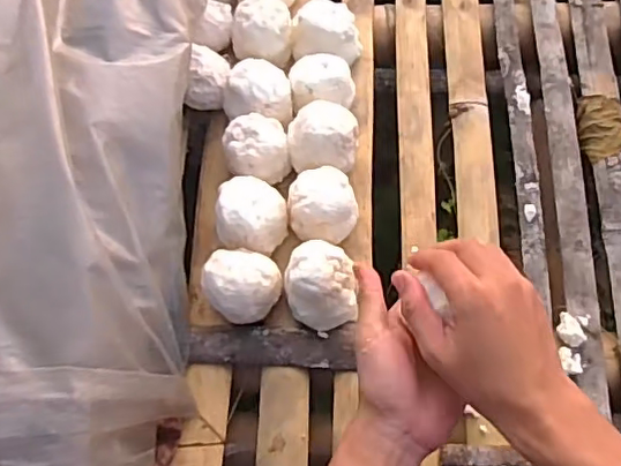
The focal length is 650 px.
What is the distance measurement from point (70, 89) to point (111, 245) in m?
0.157

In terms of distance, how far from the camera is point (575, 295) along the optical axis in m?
0.626

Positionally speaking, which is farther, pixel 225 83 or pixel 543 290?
pixel 225 83

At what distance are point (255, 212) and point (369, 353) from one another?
9.07 inches

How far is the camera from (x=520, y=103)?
71.6 cm

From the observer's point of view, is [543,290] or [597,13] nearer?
[543,290]

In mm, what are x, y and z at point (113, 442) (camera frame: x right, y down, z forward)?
(-152, 166, 541)

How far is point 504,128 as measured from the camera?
70.9 cm

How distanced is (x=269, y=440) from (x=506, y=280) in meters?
0.288

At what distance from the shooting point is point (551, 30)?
75.0 cm

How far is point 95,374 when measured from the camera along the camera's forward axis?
1.757ft

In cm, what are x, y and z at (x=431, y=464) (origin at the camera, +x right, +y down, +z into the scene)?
(10.9, 20.7, 57.4)

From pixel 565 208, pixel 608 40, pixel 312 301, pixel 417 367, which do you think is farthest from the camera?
pixel 608 40

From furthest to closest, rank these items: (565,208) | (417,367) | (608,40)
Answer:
(608,40) > (565,208) > (417,367)

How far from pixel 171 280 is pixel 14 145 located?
0.577 feet

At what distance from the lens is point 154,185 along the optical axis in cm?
62.7

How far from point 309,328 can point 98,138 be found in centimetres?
25.6

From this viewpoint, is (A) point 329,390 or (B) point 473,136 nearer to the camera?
(A) point 329,390

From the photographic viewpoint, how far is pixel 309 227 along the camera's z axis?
64.3cm

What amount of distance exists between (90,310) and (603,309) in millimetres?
465

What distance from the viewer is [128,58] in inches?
25.93

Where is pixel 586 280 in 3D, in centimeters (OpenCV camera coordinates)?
(27.9, 4.8, 62.9)

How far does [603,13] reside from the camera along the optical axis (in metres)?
0.758
